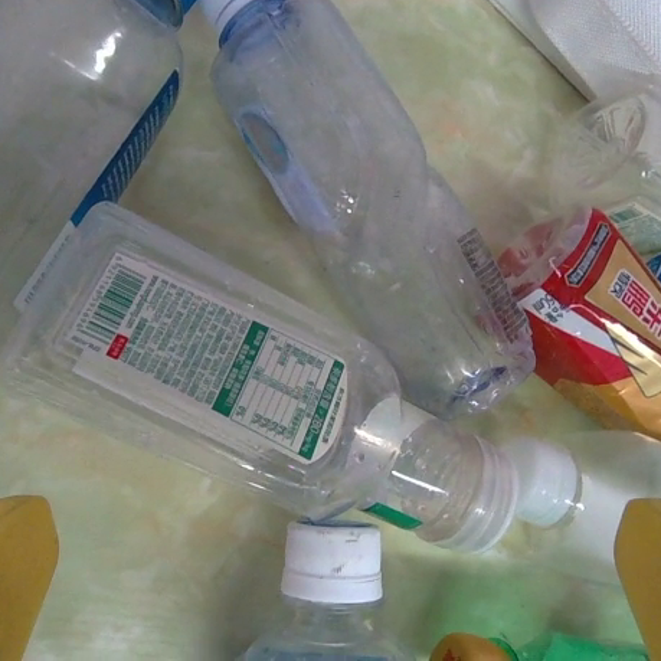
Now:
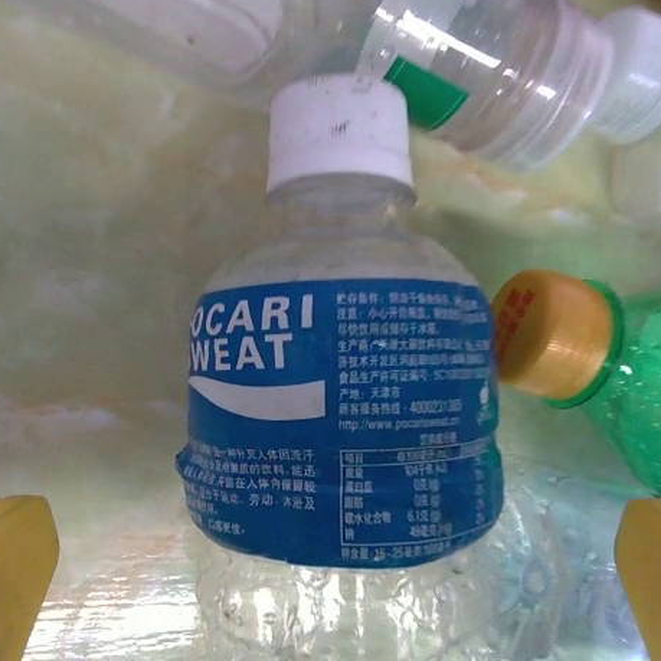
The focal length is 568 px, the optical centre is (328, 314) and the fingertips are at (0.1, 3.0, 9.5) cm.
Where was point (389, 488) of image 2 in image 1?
out of view
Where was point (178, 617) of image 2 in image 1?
out of view
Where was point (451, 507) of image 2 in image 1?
out of view
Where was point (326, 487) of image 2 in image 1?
out of view
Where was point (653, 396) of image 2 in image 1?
out of view
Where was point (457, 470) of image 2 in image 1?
out of view
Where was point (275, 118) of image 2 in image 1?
[291, 547]
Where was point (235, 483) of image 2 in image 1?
out of view
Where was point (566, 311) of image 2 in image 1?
out of view
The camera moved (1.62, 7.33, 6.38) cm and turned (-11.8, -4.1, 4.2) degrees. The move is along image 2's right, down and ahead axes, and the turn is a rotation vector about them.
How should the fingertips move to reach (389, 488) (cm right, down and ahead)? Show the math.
Same point in image 1: out of view, so can't triangulate
Depth by eye ≈ 8.9 cm
Right of the camera = (x - centre x) * depth / focal length = (389 - 328) * 8.9 / 568 = 1.0 cm
Down from the camera = (y - centre y) * depth / focal length = (488 - 314) * 8.9 / 568 = 2.7 cm
From the fingertips = (right, down, depth) - fingertips = (1.0, 2.7, 8.9) - (0.1, 3.0, 9.5) = (0.9, -0.3, -0.6) cm
Would closing now pinch that exact spot? yes
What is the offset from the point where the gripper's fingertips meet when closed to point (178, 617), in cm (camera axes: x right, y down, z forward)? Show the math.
Same point in image 1: out of view, so can't triangulate
Depth by eye ≈ 14.1 cm
Right of the camera = (x - centre x) * depth / focal length = (178 - 328) * 14.1 / 568 = -3.7 cm
Down from the camera = (y - centre y) * depth / focal length = (617 - 314) * 14.1 / 568 = 7.5 cm
From the fingertips = (right, down, depth) - fingertips = (-3.7, 7.5, 14.1) - (0.1, 3.0, 9.5) = (-3.8, 4.5, 4.6) cm
Would closing now pinch that exact spot? no
